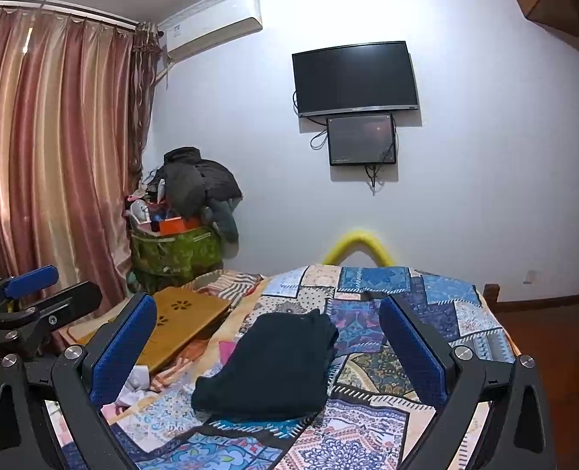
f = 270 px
larger camera distance the point at column 131, row 415 or the bedspread located at column 459, row 316	the bedspread located at column 459, row 316
the green basket located at column 175, row 254 camera distance	159 centimeters
the point at column 354, row 61 vs the point at column 128, row 95 farther	the point at column 128, row 95
farther of the point at column 269, row 387 and the smaller screen located at column 361, row 139	the smaller screen located at column 361, row 139
straight-line distance the point at column 158, row 54 to the smaller screen located at column 361, row 139	187 centimeters
spatial distance the point at column 401, row 259 to the green basket located at column 175, row 254	142 centimeters
the dark television located at column 356, row 78 distance from the bedspread located at column 459, row 316	133 centimeters
